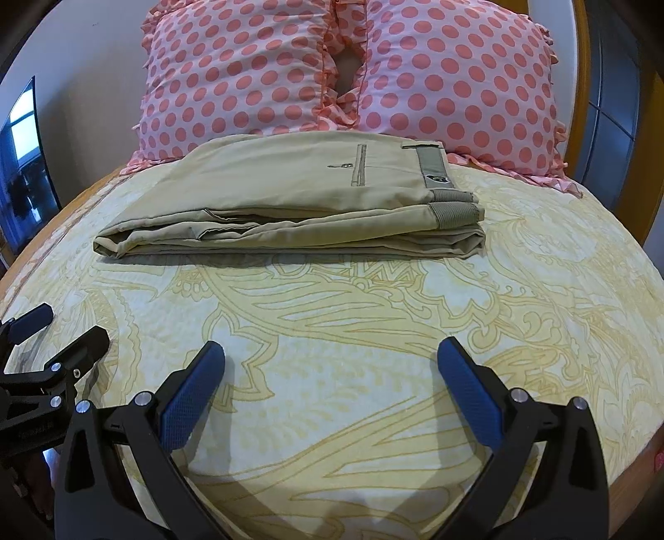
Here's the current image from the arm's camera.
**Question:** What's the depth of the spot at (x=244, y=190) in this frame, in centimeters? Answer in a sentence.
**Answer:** The camera sees the spot at (x=244, y=190) at a depth of 19.6 cm.

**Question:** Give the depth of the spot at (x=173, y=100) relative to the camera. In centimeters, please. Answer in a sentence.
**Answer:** From where the picture was taken, the spot at (x=173, y=100) is about 34.4 cm away.

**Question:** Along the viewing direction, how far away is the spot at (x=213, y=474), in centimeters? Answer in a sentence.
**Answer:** From the lens, the spot at (x=213, y=474) is about 6.9 cm away.

